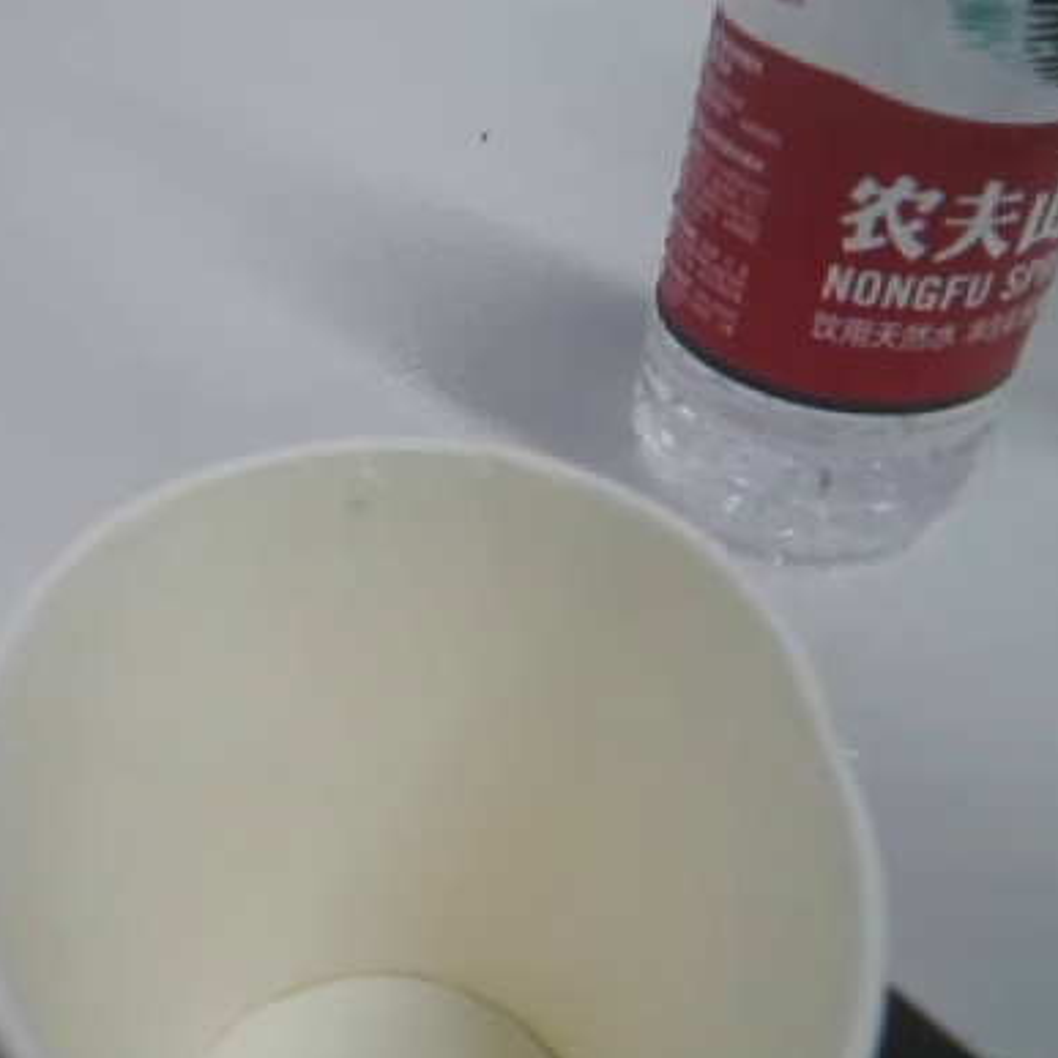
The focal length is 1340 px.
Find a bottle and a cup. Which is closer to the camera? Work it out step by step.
Bottle: at (889, 148), depth ≈ 19.6 cm
Cup: at (416, 873), depth ≈ 15.9 cm
Compare the depths: 15.9 < 19.6
Answer: cup
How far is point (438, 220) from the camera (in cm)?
33.9
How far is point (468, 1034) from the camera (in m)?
0.167
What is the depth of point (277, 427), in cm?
26.8
